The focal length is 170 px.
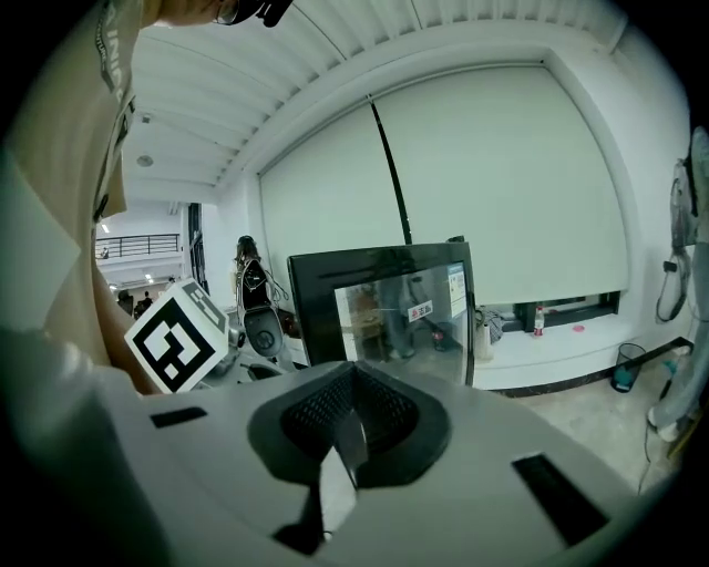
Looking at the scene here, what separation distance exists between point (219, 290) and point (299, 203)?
2411mm

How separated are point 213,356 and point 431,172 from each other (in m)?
1.398

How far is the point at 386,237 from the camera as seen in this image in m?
1.246

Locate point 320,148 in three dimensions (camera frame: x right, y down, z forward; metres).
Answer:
(-0.341, -1.308, 1.421)

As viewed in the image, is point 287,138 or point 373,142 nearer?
point 373,142

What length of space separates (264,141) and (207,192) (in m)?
1.601

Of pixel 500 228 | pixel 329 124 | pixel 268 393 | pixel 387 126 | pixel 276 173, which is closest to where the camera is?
pixel 268 393

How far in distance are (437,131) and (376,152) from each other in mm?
506

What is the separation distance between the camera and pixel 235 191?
1962 mm

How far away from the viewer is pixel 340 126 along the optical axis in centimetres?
127.9

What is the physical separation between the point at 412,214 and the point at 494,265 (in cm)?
67.1

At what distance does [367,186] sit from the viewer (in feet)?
4.124

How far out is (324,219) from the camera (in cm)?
150.8

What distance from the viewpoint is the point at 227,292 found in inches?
95.30

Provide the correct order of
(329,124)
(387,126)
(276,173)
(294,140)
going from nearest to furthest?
1. (387,126)
2. (329,124)
3. (294,140)
4. (276,173)

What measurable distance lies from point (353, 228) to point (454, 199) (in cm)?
79.9

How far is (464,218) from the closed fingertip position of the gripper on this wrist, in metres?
1.223

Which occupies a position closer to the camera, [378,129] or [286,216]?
[378,129]

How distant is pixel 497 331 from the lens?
2.327 ft

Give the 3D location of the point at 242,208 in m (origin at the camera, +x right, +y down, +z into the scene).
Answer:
(-1.501, -0.931, 1.889)

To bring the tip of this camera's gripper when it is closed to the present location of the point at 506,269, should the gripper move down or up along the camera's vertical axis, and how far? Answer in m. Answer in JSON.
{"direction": "up", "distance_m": 0.110}

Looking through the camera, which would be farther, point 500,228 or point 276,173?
point 276,173

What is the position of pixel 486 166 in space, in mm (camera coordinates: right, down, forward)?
(885, -749, 816)

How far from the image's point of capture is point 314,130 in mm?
1407

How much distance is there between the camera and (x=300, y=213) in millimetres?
1643

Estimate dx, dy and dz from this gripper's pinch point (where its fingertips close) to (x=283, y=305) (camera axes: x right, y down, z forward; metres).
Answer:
(-0.880, 0.279, 1.859)

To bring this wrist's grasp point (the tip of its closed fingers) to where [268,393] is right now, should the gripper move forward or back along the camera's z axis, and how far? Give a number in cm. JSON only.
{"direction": "back", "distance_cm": 4.5}
